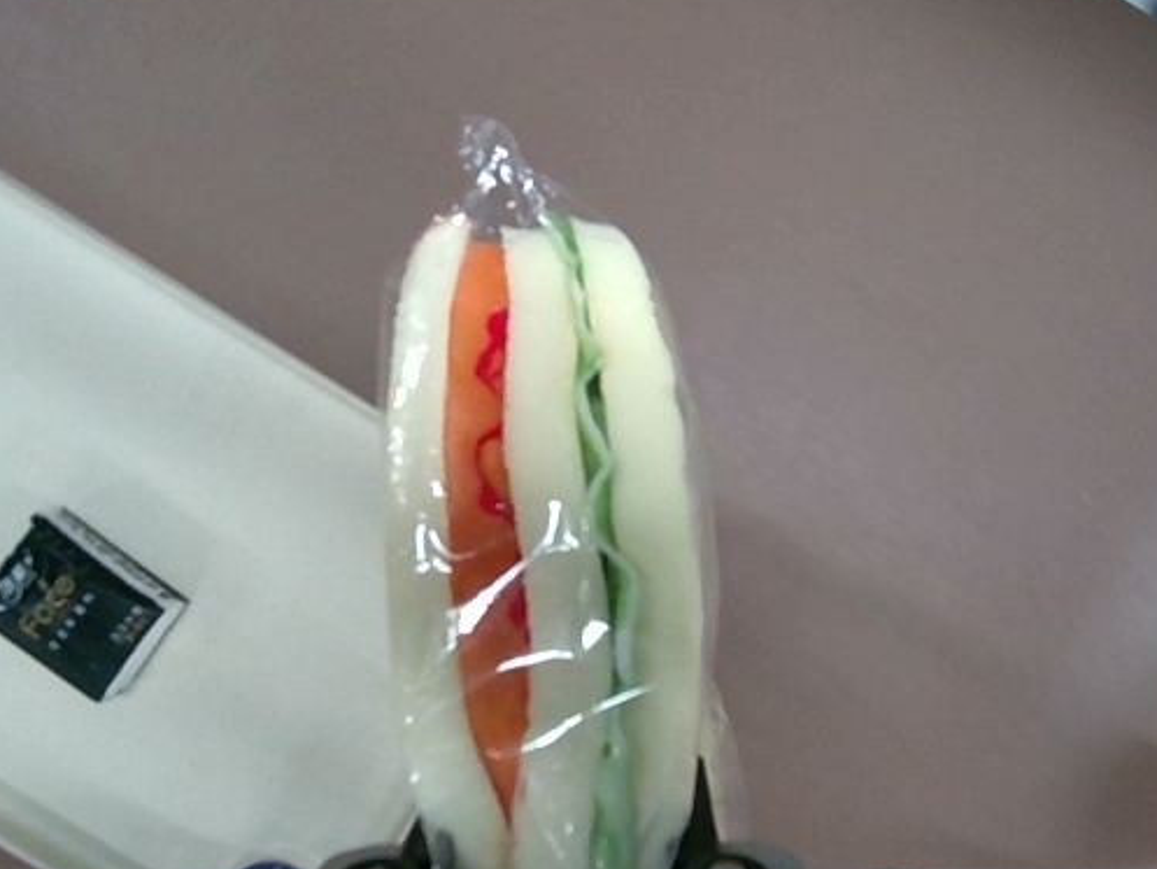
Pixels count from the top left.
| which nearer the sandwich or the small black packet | sandwich |
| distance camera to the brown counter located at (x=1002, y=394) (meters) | 0.41 |
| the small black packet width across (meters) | 0.07 |
